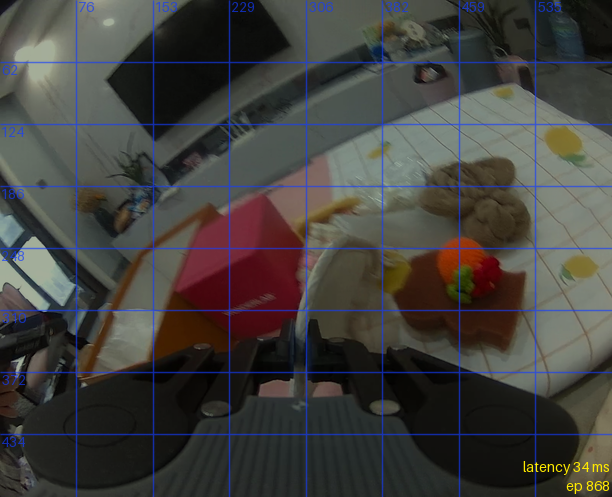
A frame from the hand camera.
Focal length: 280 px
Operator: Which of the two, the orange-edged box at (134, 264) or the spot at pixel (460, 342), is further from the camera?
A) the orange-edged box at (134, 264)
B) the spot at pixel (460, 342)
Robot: A
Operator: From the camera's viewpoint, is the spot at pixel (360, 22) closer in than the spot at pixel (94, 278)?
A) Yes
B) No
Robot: A
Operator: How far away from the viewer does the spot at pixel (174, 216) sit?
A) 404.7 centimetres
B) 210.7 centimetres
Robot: B
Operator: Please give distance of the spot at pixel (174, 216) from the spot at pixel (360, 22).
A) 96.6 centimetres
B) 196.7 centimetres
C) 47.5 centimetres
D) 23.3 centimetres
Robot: B
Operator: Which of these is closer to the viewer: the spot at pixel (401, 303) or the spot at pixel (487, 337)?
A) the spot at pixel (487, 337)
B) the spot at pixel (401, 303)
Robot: A
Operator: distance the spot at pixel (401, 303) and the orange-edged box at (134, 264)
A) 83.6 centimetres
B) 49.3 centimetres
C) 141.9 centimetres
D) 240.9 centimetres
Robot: B
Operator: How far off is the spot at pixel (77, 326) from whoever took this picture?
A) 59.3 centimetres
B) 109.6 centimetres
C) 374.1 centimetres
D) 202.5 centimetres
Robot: D
